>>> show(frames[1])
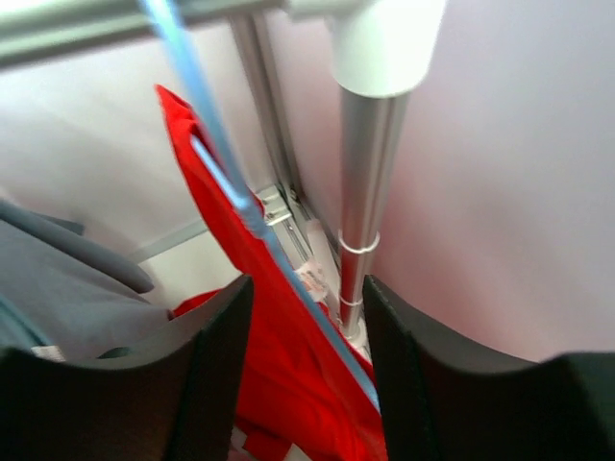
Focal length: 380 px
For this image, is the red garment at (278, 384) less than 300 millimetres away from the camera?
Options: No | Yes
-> No
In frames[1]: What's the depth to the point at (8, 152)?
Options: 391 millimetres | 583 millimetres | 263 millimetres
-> 391 millimetres
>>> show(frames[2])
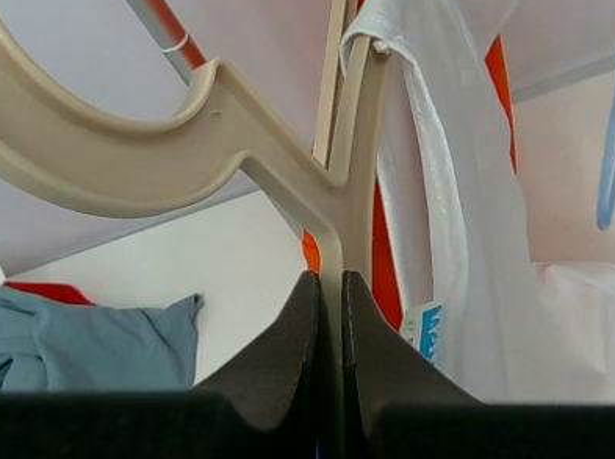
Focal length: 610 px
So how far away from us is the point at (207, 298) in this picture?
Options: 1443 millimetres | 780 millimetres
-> 780 millimetres
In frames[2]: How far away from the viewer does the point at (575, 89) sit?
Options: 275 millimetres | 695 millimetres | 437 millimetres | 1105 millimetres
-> 695 millimetres
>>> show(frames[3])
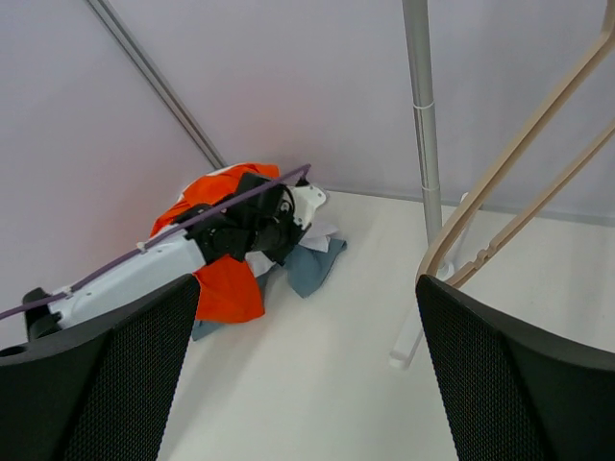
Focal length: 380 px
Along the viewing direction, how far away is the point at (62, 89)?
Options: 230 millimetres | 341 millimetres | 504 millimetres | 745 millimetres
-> 745 millimetres
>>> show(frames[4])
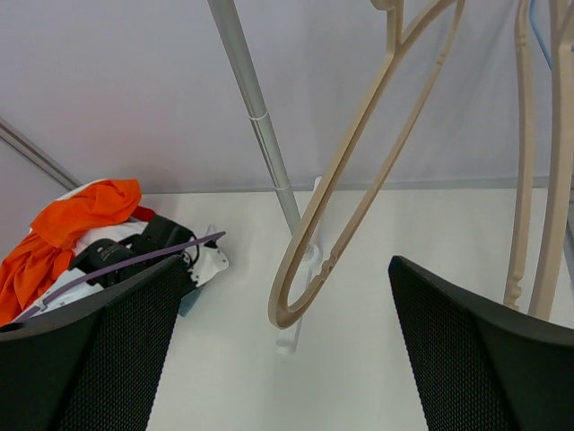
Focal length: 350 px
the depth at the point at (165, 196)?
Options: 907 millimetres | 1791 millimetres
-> 907 millimetres
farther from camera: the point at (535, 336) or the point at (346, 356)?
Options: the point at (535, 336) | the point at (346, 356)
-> the point at (346, 356)
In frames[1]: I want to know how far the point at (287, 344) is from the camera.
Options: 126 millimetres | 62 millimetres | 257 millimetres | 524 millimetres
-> 524 millimetres
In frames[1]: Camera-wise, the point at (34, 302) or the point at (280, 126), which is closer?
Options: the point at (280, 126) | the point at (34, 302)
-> the point at (34, 302)
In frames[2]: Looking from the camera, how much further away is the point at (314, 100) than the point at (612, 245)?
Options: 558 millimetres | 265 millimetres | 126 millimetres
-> 126 millimetres
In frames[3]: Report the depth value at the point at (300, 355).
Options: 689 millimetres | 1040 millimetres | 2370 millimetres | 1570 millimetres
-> 689 millimetres
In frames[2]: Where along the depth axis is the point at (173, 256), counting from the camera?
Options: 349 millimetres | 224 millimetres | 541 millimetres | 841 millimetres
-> 841 millimetres
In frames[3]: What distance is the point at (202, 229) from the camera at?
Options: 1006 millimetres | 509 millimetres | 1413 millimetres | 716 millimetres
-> 509 millimetres
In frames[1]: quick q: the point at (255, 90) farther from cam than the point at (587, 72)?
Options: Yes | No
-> Yes
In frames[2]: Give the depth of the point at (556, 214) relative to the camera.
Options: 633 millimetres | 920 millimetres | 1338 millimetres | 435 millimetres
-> 633 millimetres
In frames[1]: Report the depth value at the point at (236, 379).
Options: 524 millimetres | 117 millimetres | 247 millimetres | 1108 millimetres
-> 117 millimetres
